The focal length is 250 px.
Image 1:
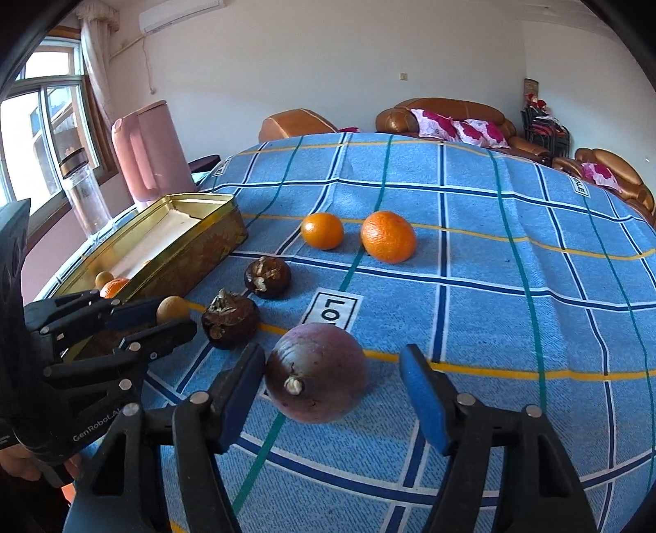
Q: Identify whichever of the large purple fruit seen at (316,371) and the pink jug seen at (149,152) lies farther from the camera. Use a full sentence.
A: In this photo, of the large purple fruit seen at (316,371) and the pink jug seen at (149,152), the more distant one is the pink jug.
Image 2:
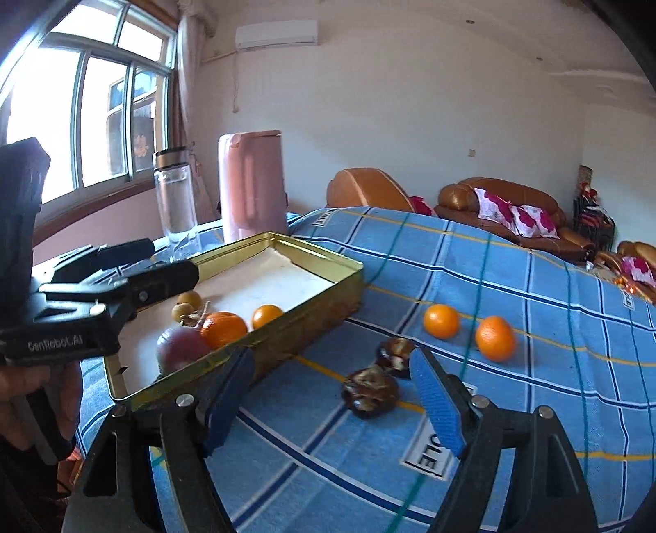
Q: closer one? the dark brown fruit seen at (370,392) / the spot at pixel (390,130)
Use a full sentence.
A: In the depth comparison of the dark brown fruit seen at (370,392) and the spot at pixel (390,130), the closer one is the dark brown fruit seen at (370,392).
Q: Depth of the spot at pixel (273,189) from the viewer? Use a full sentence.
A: The spot at pixel (273,189) is at a depth of 43.4 cm.
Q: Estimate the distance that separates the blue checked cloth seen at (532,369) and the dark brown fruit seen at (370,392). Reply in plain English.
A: Straight-line distance, the blue checked cloth seen at (532,369) to the dark brown fruit seen at (370,392): 18.3 cm.
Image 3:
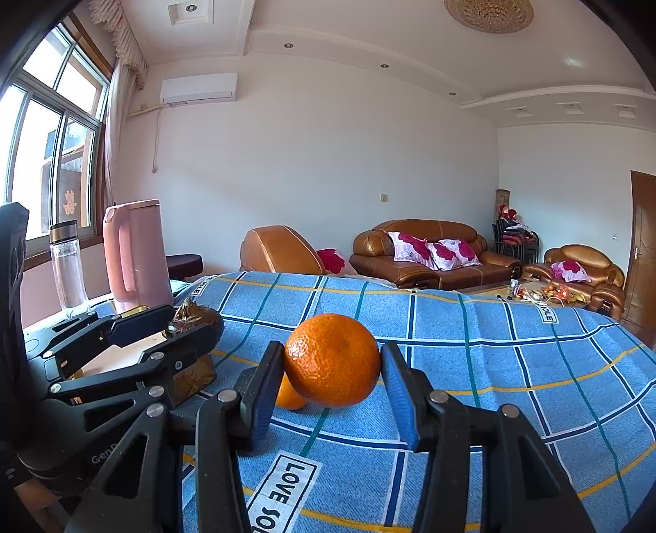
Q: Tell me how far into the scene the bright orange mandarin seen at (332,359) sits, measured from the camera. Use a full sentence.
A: By my estimate, the bright orange mandarin seen at (332,359) is 10.1 cm from the camera.
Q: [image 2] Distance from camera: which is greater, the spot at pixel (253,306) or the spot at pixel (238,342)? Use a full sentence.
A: Of the spot at pixel (253,306) and the spot at pixel (238,342), the more distant from the viewpoint is the spot at pixel (253,306).
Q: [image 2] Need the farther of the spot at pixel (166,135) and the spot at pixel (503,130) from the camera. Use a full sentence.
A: Checking the spot at pixel (166,135) against the spot at pixel (503,130), the farther from the camera turns out to be the spot at pixel (503,130).
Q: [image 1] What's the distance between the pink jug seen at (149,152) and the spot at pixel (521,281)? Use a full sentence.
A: Measured point to point, the pink jug seen at (149,152) and the spot at pixel (521,281) are 54.6 cm apart.
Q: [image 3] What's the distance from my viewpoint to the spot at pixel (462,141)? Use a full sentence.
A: The spot at pixel (462,141) appears at a camera distance of 301.1 cm.
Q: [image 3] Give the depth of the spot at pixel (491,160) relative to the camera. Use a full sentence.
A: The camera is separated from the spot at pixel (491,160) by 332.4 cm.
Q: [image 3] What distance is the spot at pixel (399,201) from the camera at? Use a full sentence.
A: The image puts the spot at pixel (399,201) at a depth of 287.9 cm.
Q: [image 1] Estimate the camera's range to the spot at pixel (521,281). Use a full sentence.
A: The spot at pixel (521,281) sits 17.2 cm from the camera.
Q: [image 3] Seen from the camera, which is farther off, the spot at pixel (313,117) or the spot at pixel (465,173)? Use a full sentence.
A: Of the two, the spot at pixel (313,117) and the spot at pixel (465,173), the farther is the spot at pixel (465,173).
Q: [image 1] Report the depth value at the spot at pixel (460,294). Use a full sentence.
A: The distance from the camera to the spot at pixel (460,294) is 17.6 cm.
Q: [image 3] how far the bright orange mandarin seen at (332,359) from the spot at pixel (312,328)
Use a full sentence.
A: The bright orange mandarin seen at (332,359) and the spot at pixel (312,328) sit about 1.8 cm from each other.
